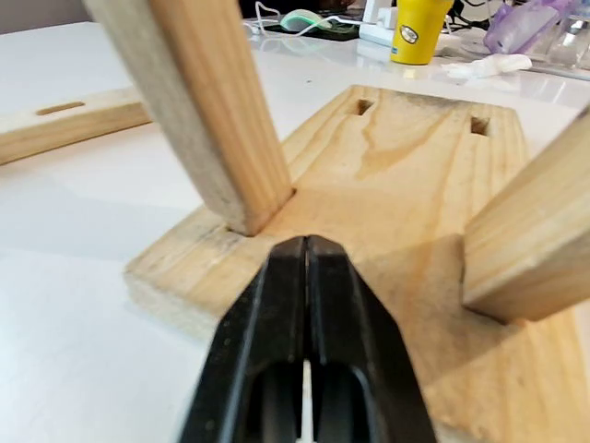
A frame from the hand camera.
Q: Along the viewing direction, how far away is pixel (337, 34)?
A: 607 mm
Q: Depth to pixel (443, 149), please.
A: 178 mm
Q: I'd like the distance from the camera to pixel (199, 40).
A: 79 mm
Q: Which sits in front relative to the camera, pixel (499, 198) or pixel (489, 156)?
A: Pixel (499, 198)
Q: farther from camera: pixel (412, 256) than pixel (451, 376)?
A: Yep
